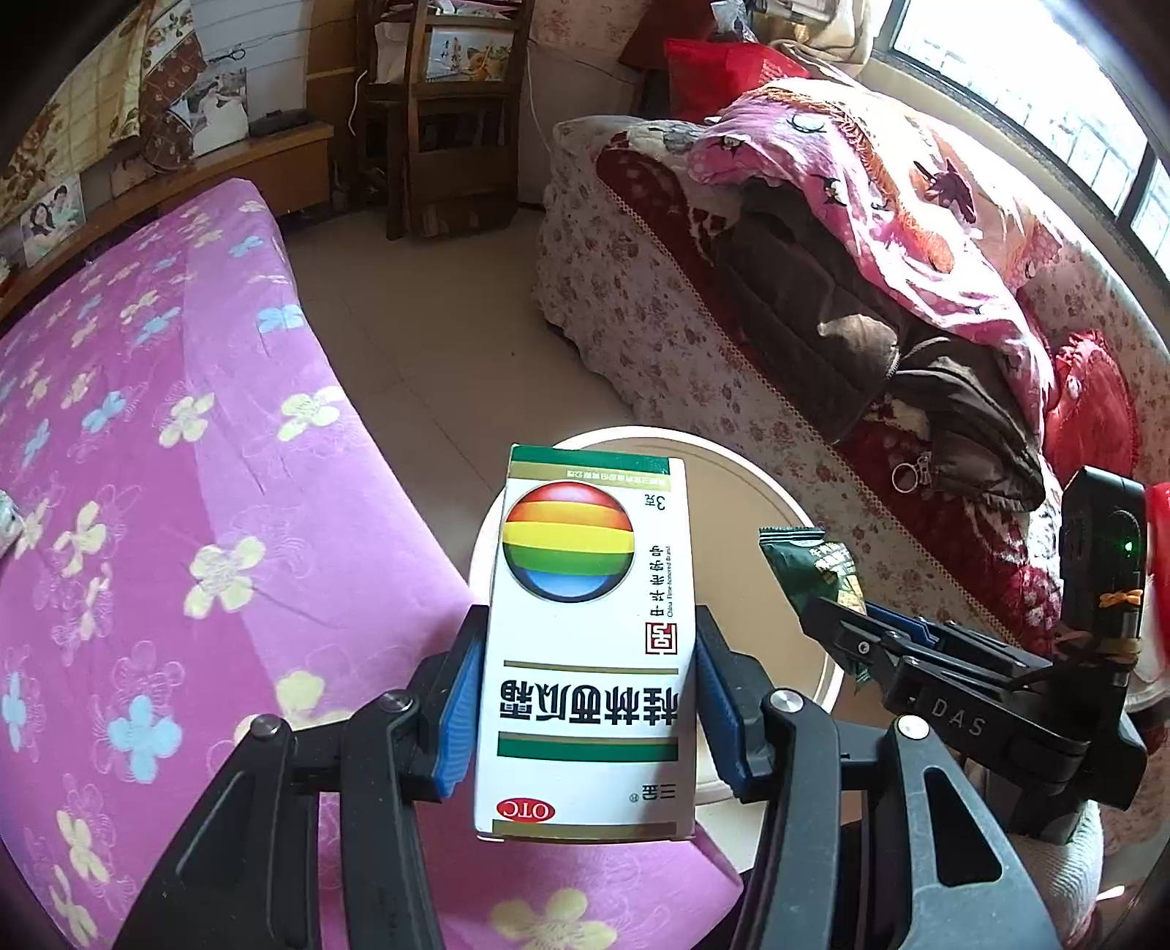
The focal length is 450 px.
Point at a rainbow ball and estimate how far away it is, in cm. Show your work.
Position in the image: (567, 536)
Opposite edges: (503, 542), (633, 542)
Size in pixels = 633 - 503 = 130 px
Actual size: about 3.3 cm
Distance = focal length * actual size / size in pixels = 450 * 3.3 / 130 = 11.4 cm
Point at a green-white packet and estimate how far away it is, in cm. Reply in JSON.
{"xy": [810, 565], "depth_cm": 19.4}
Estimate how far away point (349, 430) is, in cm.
18.9
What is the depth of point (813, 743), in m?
0.06
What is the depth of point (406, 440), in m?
0.73
